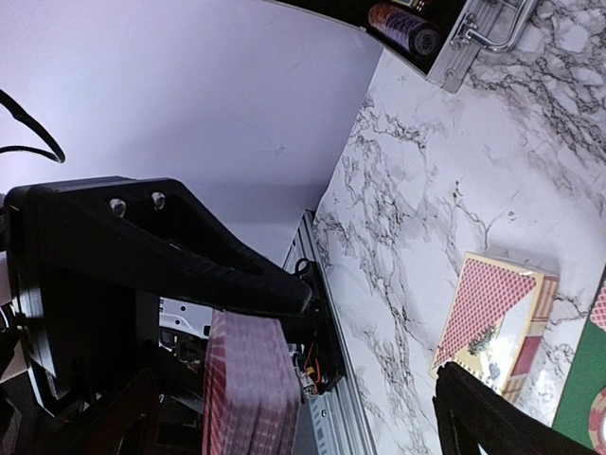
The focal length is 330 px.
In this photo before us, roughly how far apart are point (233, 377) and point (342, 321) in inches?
13.49

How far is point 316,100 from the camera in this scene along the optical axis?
0.480 m

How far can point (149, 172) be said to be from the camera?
507 millimetres

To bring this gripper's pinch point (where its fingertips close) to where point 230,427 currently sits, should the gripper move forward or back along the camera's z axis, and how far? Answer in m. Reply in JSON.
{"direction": "back", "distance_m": 0.038}

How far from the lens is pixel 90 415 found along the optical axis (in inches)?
2.41

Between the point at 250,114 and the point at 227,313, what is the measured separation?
1.447 feet

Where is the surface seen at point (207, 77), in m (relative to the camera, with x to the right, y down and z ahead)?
(-0.127, -0.215, 0.431)

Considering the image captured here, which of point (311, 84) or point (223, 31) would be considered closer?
point (223, 31)

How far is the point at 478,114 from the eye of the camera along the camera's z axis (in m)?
0.221

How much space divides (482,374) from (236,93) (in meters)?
0.456

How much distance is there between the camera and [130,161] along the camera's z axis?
0.487m

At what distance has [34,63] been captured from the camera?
13.57 inches

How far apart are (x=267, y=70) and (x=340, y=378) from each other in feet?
1.400

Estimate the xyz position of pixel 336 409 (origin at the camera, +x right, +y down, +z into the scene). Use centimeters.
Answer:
(5.0, 22.2, 34.9)

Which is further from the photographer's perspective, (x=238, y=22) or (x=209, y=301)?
(x=238, y=22)

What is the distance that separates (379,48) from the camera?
0.438m

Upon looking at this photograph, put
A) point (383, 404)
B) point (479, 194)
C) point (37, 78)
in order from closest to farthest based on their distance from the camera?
point (479, 194)
point (383, 404)
point (37, 78)

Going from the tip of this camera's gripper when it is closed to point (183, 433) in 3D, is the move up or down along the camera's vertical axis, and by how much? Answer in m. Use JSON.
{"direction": "down", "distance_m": 0.029}

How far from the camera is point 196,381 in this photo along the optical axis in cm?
13.6

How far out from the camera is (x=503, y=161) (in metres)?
0.194

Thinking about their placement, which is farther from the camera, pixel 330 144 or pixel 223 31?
pixel 330 144

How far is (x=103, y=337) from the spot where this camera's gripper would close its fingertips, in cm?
8.2

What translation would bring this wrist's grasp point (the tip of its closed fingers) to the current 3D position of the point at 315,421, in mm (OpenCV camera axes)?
(27, 214, 296)

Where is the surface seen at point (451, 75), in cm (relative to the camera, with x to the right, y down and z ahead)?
(13.3, -12.8, 23.7)

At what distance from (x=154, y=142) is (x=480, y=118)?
17.81 inches

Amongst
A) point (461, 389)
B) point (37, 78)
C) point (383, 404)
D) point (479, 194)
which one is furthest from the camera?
point (37, 78)

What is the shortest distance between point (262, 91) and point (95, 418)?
469mm
